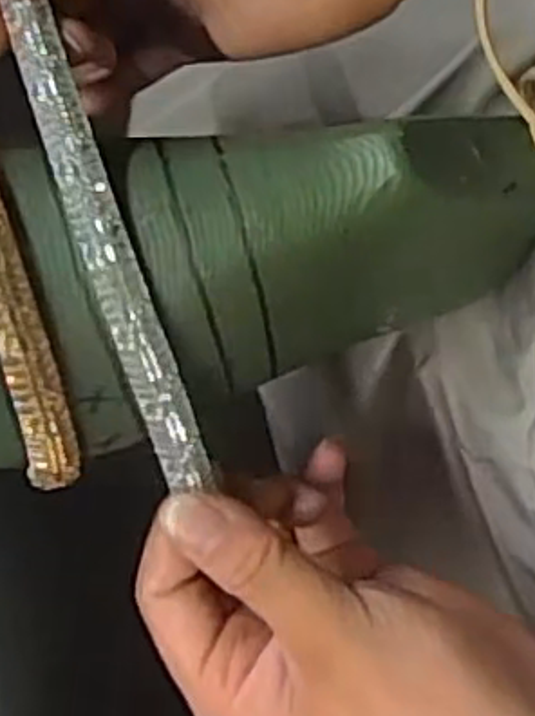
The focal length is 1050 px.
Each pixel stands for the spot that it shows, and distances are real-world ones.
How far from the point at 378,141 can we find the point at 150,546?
0.145m

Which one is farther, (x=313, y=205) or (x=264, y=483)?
(x=264, y=483)

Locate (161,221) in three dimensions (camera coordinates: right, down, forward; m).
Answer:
(-0.028, -0.036, 0.278)

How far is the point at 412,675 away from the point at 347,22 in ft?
0.621

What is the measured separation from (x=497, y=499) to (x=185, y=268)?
15.8 cm

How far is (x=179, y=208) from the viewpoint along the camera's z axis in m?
0.278

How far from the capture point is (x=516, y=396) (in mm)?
359

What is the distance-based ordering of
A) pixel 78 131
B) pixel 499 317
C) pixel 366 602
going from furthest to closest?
pixel 499 317
pixel 366 602
pixel 78 131

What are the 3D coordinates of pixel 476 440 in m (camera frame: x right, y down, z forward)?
(0.074, 0.029, 0.378)

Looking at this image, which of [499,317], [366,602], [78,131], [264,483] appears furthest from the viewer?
[499,317]

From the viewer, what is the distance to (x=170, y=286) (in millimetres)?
281

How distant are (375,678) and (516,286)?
0.471 ft

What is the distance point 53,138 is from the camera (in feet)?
0.898

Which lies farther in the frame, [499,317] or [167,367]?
[499,317]

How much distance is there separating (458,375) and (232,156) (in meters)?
0.144

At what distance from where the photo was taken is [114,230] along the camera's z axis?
273mm

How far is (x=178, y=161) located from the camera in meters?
0.280

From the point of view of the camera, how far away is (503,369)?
36.6 cm

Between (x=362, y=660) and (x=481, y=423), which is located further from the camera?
(x=481, y=423)

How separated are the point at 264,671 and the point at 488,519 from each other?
0.111 m

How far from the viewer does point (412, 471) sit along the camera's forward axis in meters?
0.409

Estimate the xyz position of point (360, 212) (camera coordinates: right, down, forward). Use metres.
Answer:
(0.025, -0.039, 0.276)

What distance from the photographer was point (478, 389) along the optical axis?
0.375 metres
